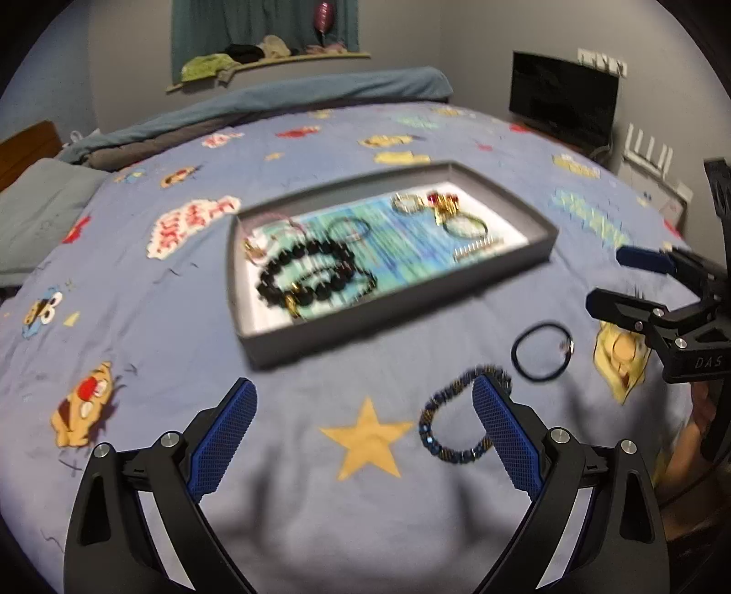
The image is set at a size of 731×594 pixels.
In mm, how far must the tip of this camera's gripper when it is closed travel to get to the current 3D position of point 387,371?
48

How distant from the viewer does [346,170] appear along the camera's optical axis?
414 millimetres

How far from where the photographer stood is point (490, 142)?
0.555 metres

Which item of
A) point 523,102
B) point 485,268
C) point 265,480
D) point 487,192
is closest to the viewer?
point 265,480

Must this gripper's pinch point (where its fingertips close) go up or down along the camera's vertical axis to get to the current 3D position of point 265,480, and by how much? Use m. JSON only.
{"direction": "down", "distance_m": 0.066}

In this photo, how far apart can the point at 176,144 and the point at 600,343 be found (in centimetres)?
124.5

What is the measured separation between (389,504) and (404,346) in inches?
4.05

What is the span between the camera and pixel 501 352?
17.7 centimetres

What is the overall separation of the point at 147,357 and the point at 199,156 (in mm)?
663

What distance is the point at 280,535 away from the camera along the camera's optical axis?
10.7cm

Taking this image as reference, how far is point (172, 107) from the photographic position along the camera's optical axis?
1331mm

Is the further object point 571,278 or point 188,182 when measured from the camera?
point 188,182

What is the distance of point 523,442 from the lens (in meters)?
0.066

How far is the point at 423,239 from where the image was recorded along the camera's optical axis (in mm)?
273

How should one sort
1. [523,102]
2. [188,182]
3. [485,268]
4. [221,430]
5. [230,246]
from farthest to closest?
[523,102] → [188,182] → [230,246] → [485,268] → [221,430]

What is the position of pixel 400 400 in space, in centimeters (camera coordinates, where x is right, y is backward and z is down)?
(2.1, -16.3, 6.0)

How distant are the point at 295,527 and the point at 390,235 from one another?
26.1 centimetres

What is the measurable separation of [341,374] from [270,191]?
320 millimetres

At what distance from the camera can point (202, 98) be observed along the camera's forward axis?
1.410m

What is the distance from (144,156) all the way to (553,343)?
1262 millimetres

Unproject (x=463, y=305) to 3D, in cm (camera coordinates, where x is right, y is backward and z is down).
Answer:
(7.5, -20.7, 0.3)

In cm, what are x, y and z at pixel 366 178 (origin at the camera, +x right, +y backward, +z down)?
(0.1, -31.9, -14.9)

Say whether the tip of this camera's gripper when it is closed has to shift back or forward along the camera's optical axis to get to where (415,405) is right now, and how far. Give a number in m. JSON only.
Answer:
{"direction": "forward", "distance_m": 0.030}

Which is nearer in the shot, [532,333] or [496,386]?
[496,386]

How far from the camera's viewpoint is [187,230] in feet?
1.050

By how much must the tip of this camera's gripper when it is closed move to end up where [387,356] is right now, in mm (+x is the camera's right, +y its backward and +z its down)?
(14, -52, 1)

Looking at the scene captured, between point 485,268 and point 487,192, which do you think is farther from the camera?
point 487,192
